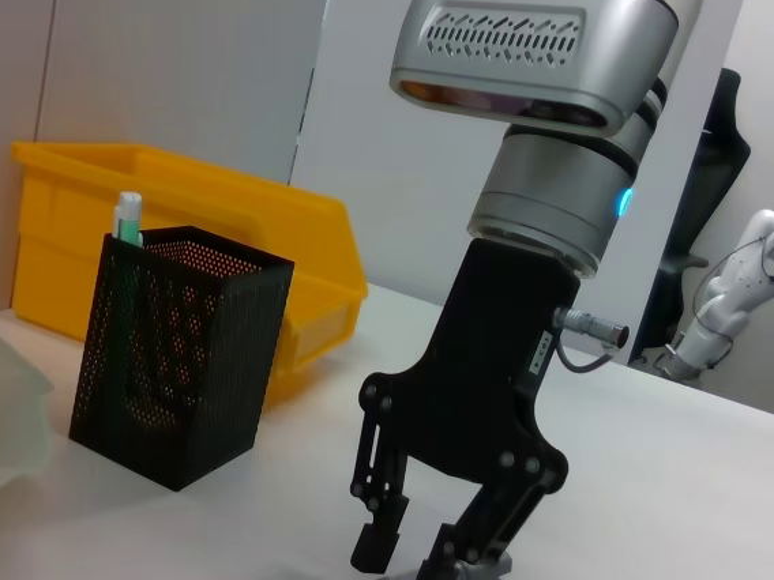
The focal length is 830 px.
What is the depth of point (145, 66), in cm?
64.9
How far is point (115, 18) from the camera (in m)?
0.601
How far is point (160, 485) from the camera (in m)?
0.404
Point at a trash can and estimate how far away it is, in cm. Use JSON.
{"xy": [200, 219], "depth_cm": 49.7}
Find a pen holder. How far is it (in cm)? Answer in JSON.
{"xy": [181, 357], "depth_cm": 39.3}
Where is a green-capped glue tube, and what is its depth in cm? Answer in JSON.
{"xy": [127, 217], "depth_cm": 41.4}
